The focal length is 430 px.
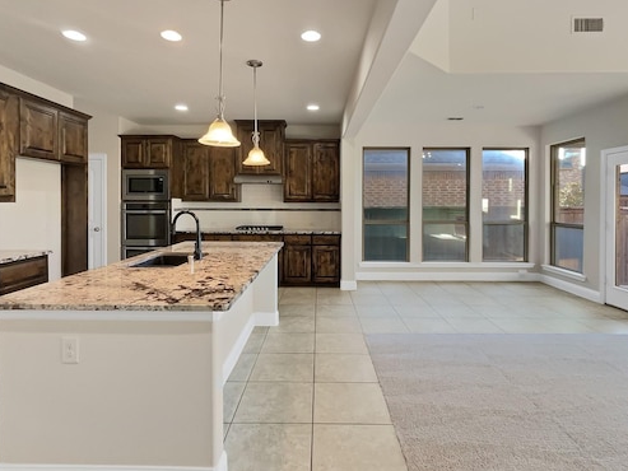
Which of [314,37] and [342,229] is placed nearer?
[314,37]

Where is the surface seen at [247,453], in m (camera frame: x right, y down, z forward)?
(-0.33, 1.11, 2.14)

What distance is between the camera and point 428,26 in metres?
4.11

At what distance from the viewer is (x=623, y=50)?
428cm

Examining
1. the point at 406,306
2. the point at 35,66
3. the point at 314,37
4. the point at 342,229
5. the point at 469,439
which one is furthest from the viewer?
the point at 342,229

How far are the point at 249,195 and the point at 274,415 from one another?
17.2 feet

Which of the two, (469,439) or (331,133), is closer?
(469,439)

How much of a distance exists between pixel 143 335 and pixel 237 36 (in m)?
2.67

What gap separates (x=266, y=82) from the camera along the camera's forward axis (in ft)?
15.8

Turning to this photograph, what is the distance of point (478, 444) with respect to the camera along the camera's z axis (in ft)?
7.21

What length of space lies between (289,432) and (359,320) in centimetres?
251

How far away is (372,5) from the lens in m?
2.96

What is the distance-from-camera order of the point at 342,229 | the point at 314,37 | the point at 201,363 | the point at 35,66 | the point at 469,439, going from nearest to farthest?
the point at 201,363, the point at 469,439, the point at 314,37, the point at 35,66, the point at 342,229

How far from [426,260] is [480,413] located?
5.06 m

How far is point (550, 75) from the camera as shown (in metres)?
4.49

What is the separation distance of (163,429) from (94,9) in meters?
2.88

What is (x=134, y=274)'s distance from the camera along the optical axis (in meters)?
2.50

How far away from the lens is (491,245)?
7.43 m

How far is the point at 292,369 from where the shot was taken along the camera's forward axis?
3.25 m

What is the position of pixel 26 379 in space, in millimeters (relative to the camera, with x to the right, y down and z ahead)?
(-1235, 623, 1845)

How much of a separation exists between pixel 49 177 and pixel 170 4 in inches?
112

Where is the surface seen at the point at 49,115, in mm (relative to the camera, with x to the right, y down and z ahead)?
(-2605, -1179, 4329)

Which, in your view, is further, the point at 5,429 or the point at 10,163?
the point at 10,163
